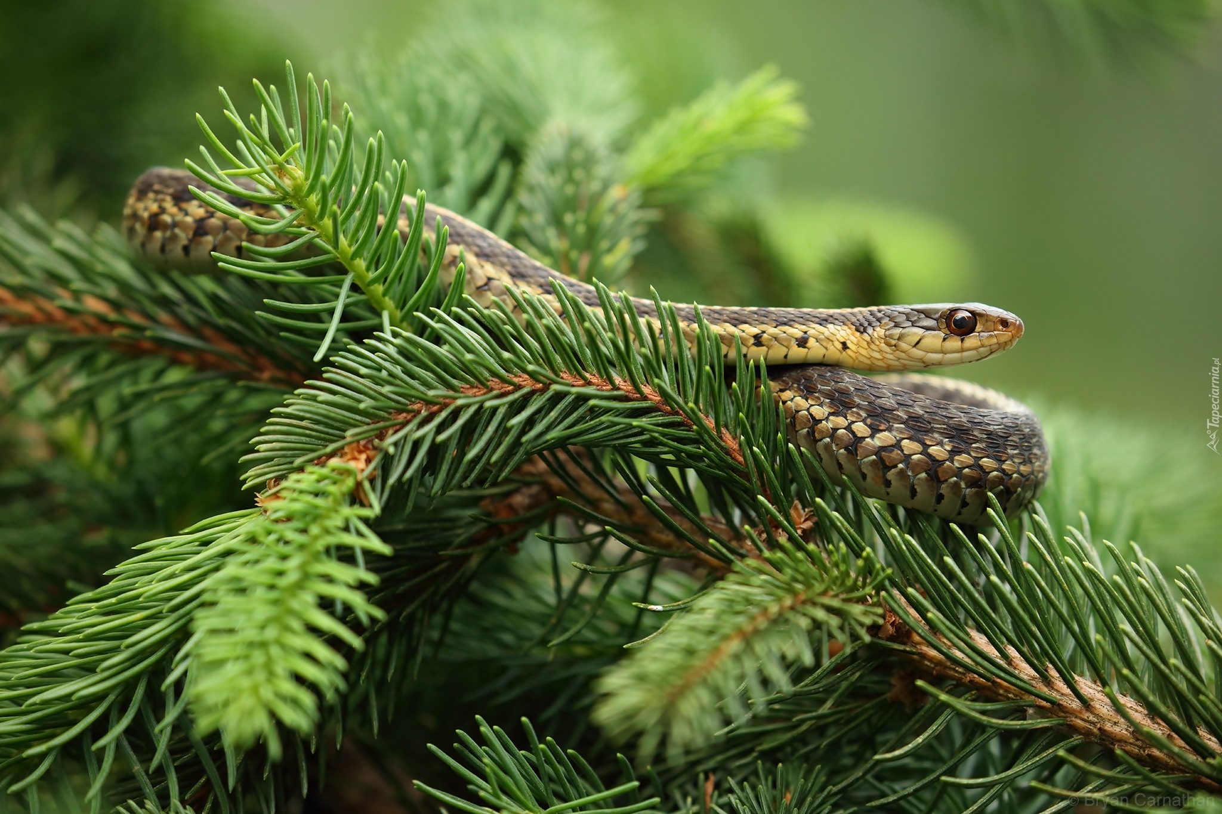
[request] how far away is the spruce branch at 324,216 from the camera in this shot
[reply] That's 151 mm.
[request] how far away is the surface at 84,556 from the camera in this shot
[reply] That's 217 mm.
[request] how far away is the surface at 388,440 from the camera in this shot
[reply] That's 138 mm.
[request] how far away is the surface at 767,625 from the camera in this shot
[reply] That's 121 mm.
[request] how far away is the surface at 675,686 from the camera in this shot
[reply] That's 111 mm.
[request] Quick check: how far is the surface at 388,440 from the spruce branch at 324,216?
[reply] About 37 mm.
